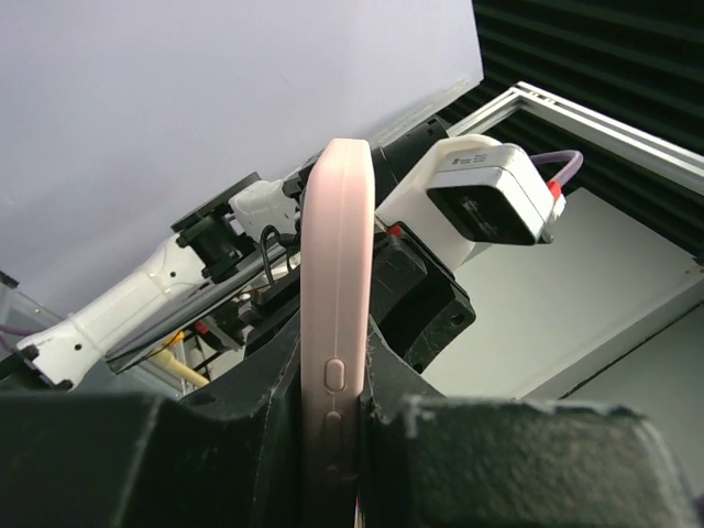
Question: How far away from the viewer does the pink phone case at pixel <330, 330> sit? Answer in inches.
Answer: 3.2 in

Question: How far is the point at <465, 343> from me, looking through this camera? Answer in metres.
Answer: 2.473 m

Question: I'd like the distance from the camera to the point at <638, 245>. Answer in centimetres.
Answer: 246.0 cm

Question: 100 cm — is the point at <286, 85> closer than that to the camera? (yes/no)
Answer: yes

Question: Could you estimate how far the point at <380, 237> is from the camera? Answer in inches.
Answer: 7.4 in

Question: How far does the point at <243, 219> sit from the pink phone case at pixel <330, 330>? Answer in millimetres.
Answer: 466 mm

